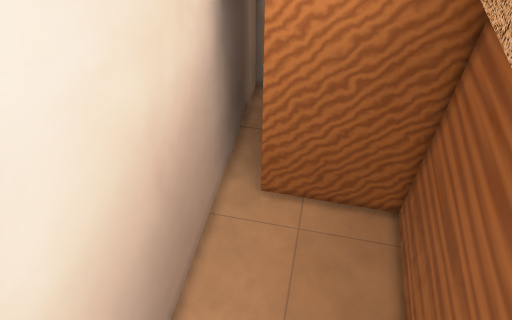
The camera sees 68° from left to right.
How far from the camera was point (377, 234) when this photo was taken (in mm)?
1222

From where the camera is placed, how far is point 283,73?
0.987 meters

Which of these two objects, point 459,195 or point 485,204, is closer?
point 485,204

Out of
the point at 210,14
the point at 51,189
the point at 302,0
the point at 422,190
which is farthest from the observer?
the point at 422,190

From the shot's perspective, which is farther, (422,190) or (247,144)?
(247,144)

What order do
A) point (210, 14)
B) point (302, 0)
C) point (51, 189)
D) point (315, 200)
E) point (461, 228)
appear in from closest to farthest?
point (51, 189) < point (461, 228) < point (302, 0) < point (210, 14) < point (315, 200)

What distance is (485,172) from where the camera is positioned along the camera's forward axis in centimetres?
69.6

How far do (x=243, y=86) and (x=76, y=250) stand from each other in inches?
42.67

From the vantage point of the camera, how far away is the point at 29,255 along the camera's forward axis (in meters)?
0.449

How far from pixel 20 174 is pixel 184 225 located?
25.07 inches

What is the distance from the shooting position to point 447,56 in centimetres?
86.6

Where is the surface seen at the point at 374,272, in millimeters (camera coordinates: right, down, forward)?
(350, 332, 1130)

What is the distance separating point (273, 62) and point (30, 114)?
65.5 cm

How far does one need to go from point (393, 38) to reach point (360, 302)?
702 millimetres

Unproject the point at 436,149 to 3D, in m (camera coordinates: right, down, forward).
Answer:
(0.467, -0.027, 0.991)

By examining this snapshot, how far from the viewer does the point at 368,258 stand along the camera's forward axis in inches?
45.76

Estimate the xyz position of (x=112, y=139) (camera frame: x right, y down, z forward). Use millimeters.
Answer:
(-223, -32, 594)

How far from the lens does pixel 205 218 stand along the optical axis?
124.1 cm

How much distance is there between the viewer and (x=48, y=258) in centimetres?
48.4

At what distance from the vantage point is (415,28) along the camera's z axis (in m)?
0.837

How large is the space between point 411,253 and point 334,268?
8.71 inches

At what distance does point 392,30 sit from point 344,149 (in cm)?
38.1

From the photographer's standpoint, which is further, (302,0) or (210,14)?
(210,14)
